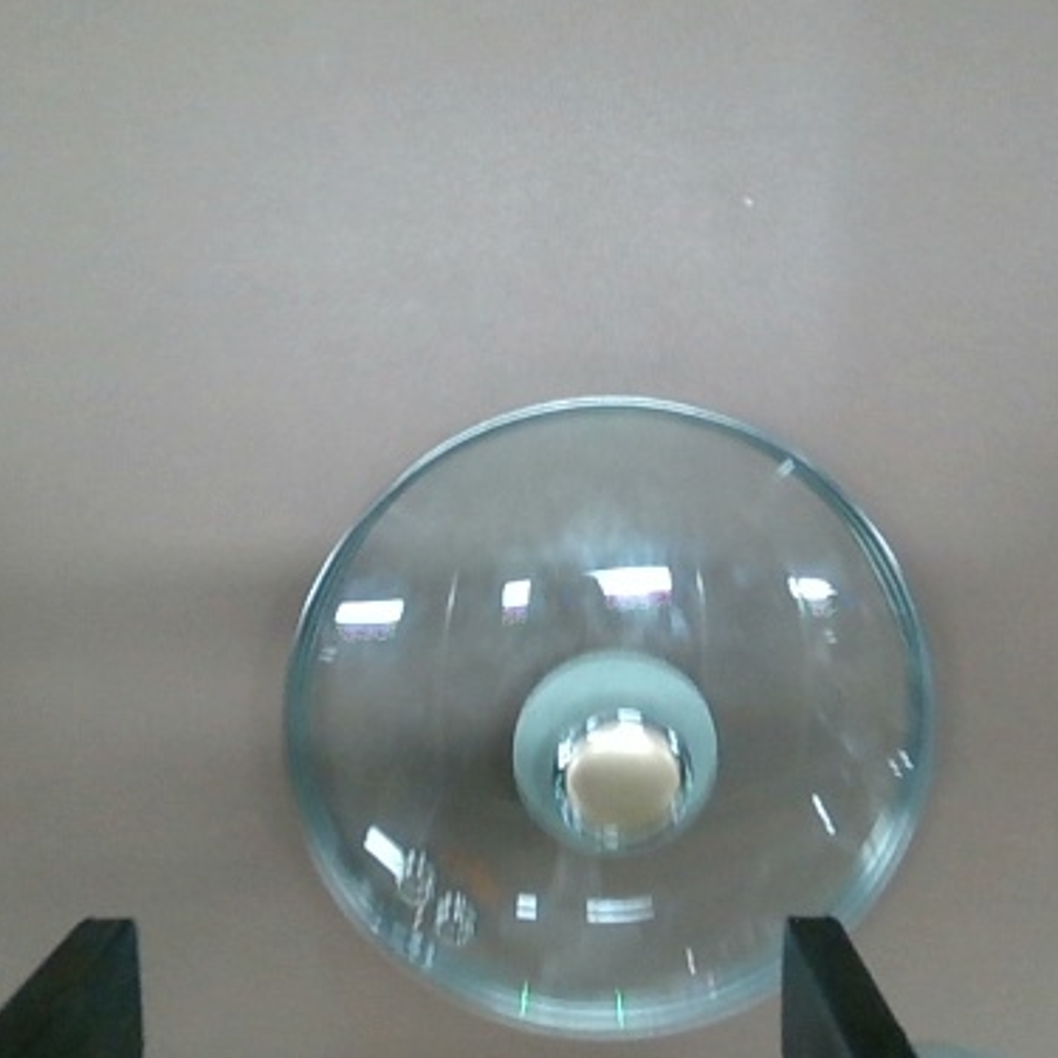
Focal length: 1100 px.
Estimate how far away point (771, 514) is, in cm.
40.1
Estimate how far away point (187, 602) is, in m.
0.398
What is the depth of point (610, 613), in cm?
40.4
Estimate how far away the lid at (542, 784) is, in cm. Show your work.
Physical size: about 24.3 cm
Edges: (382, 945), (839, 488)
Apparent size = sqrt((839 - 382)^2 + (945 - 488)^2) = 646 px
Distance from the camera = focal length * physical size / apparent size = 1100 * 24.3 / 646 = 41.4 cm
